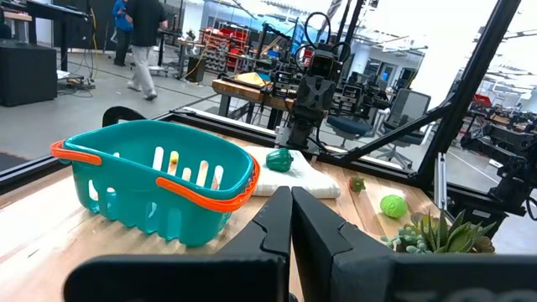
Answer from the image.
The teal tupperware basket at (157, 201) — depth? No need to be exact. The scene depth at the teal tupperware basket is 30 cm.
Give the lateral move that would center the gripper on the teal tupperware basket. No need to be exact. Taken left-right from the claw, the teal tupperware basket is located 14 cm left.
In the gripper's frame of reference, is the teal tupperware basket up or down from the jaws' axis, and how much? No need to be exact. Looking through the wrist camera, the vertical separation between the gripper's forward line and the teal tupperware basket is 10 cm down.
